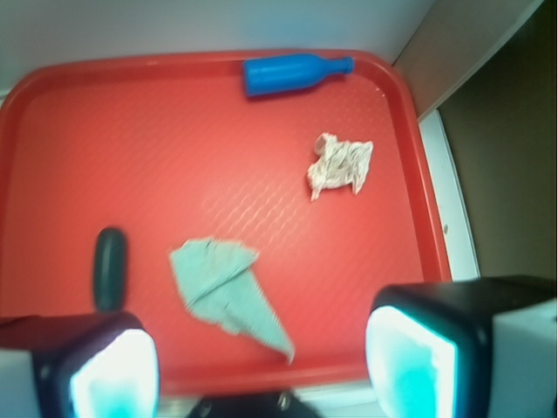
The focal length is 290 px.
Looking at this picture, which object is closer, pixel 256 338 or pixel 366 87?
pixel 256 338

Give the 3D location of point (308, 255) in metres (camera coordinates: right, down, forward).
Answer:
(0.038, 0.037, 0.255)

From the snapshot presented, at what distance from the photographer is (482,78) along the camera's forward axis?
0.241 meters

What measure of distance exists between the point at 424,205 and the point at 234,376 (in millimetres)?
223

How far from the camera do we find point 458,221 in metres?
0.277

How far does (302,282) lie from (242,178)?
108mm

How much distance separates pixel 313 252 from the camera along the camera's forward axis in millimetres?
256

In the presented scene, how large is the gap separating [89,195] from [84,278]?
0.074 metres

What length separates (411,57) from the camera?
28.4 centimetres

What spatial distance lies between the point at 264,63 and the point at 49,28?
7.82 inches

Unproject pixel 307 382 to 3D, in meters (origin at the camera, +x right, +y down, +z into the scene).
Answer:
(0.033, 0.134, 0.222)

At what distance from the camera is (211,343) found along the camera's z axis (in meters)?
0.234

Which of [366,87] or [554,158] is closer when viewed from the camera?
[554,158]

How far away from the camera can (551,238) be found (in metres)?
0.193

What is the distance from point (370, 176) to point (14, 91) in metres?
0.368

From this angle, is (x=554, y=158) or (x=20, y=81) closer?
(x=554, y=158)

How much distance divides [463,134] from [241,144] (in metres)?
0.219

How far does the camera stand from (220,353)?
0.233 meters

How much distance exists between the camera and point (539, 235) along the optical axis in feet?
0.668

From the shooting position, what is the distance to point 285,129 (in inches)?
11.02

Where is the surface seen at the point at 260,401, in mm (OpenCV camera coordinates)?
(-4, 145, 215)
